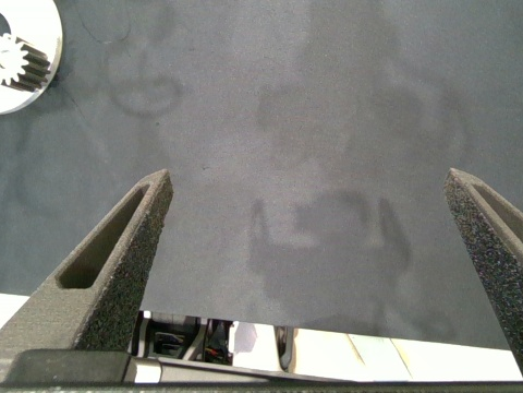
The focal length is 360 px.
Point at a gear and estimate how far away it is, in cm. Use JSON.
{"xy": [16, 63], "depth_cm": 29.1}
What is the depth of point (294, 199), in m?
0.299
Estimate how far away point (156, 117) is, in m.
0.310
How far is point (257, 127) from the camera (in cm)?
30.0
